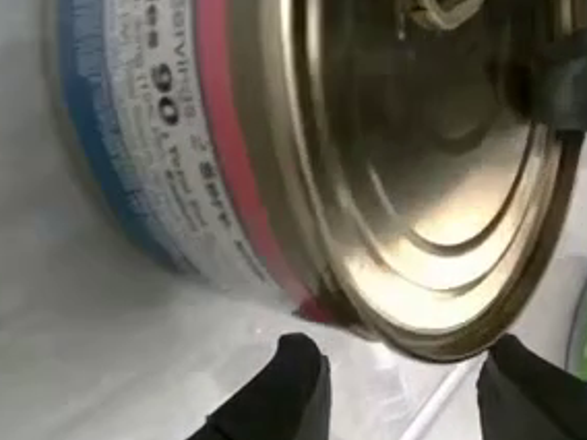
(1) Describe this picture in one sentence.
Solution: A close-up shows a metal can with a pull-tab lid tilted on its side above a pale surface, with dark gripper fingers at the bottom edge.
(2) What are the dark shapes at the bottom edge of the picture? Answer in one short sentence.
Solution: They look like the black fingers of the gripper.
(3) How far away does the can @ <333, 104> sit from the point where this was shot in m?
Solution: About 0.076m
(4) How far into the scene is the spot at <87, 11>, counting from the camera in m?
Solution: About 0.086m
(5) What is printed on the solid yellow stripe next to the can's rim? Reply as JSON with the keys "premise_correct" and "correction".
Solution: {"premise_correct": false, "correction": "The stripe next to the rim is pinkish red, not yellow."}
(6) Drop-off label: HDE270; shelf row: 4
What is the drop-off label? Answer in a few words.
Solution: HDE270
